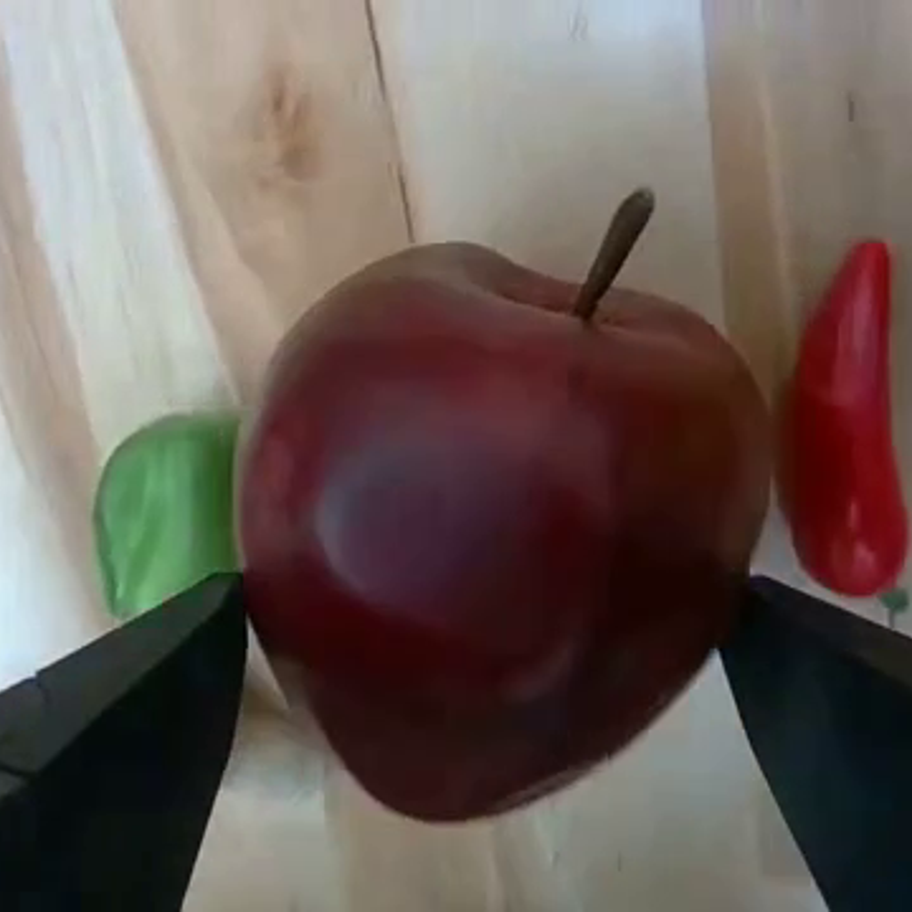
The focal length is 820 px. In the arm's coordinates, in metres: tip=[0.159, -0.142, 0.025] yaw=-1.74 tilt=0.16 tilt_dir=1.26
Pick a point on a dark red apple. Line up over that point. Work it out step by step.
Dark red apple: at (497, 507)
Going straight down, the gripper lands at: (488, 606)
Error right in the picture ≈ 0.003 m
Error up in the picture ≈ 0.024 m
Picture right, in the arm's axes = (cos(yaw), sin(yaw)) = (cos(-1.74), sin(-1.74)) = (-0.168, -0.986)
Picture up, in the arm's axes = (-sin(yaw), cos(yaw)) = (0.986, -0.168)
Move = error right × picture right + error up × picture up = 0.003 × (-0.168, -0.986) + 0.024 × (0.986, -0.168) = (0.023, -0.007) m
Goal = tip + move = (0.159, -0.142) + (0.023, -0.007) = (0.182, -0.149) m
Length of the move = √(0.023² + (-0.007)²) = 0.024 m
Lined up to begin with (within 0.02 m)? 0.024 ≥ 0.02, so no
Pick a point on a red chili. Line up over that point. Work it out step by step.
Red chili: at (852, 434)
Going straight down, the gripper lands at: (488, 606)
Error right in the picture ≈ 0.052 m
Error up in the picture ≈ 0.019 m
Picture right, in the arm's axes = (cos(yaw), sin(yaw)) = (cos(-1.74), sin(-1.74)) = (-0.168, -0.986)
Picture up, in the arm's axes = (-sin(yaw), cos(yaw)) = (0.986, -0.168)
Move = error right × picture right + error up × picture up = 0.052 × (-0.168, -0.986) + 0.019 × (0.986, -0.168) = (0.010, -0.054) m
Goal = tip + move = (0.159, -0.142) + (0.010, -0.054) = (0.169, -0.196) m
Length of the move = √(0.010² + (-0.054)²) = 0.055 m
Lined up to begin with (within 0.02 m)? 0.055 ≥ 0.02, so no
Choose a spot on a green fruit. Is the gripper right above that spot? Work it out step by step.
Green fruit: at (165, 507)
Going straight down, the gripper lands at: (488, 606)
Error right in the picture ≈ -0.052 m
Error up in the picture ≈ 0.004 m
Picture right, in the arm's axes = (cos(yaw), sin(yaw)) = (cos(-1.74), sin(-1.74)) = (-0.168, -0.986)
Picture up, in the arm's axes = (-sin(yaw), cos(yaw)) = (0.986, -0.168)
Move = error right × picture right + error up × picture up = -0.052 × (-0.168, -0.986) + 0.004 × (0.986, -0.168) = (0.013, 0.051) m
Goal = tip + move = (0.159, -0.142) + (0.013, 0.051) = (0.172, -0.091) m
Length of the move = √(0.013² + 0.051²) = 0.053 m
Lined up (within 0.02 m)? 0.053 ≥ 0.02, so no
